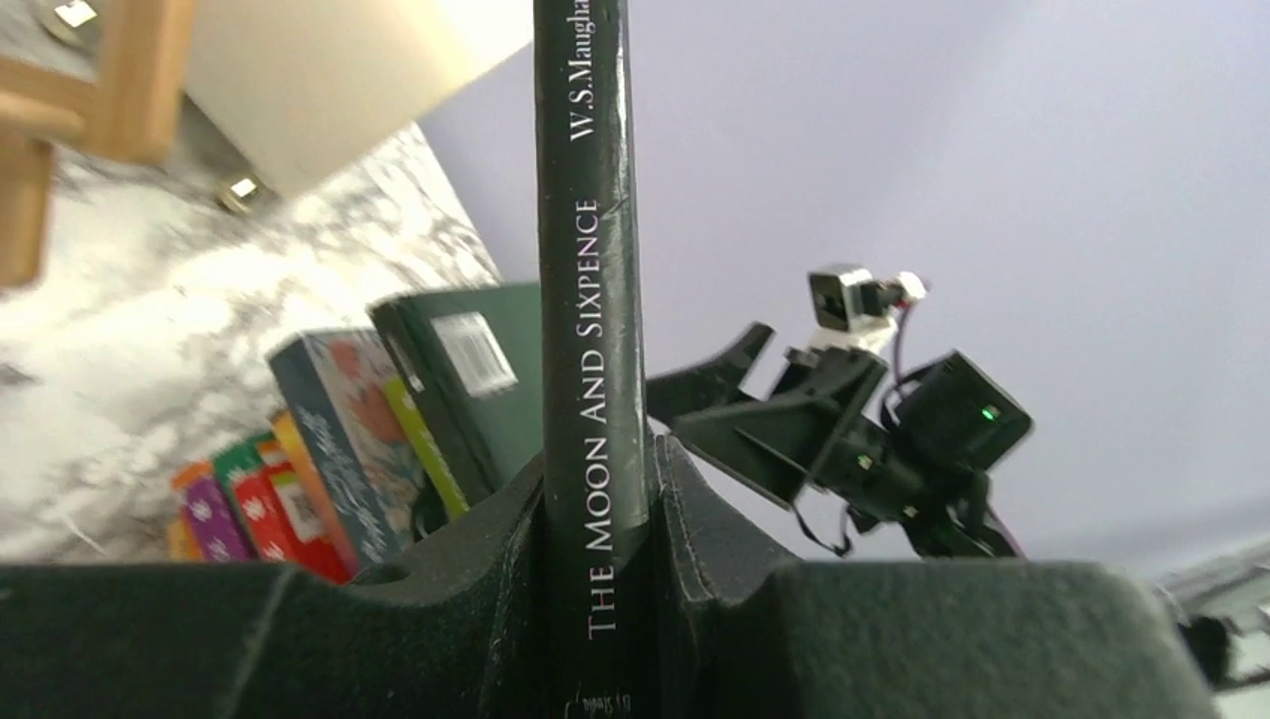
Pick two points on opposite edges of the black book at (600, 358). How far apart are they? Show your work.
Real span ≈ 1.5 cm
Edge pixels: (544, 360), (641, 357)
Span in the image = √((641 - 544)² + (360 - 357)²) = 97 px
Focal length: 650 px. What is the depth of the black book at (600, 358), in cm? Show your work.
Depth = focal length · real span / span in the image = 650 · 1.5 / 97 = 10.1 cm
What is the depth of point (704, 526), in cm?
9.0
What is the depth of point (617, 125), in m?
0.106
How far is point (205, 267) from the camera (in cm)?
40.6
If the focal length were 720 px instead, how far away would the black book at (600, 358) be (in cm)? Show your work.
Depth = focal length · real span / span in the image = 720 · 1.5 / 97 = 11.1 cm
